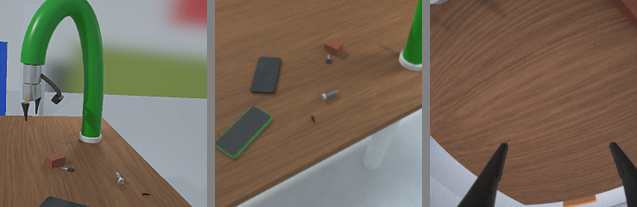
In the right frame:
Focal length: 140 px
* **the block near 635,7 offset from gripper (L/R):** Right: 3.5 in
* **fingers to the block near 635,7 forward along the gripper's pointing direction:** 3.2 in
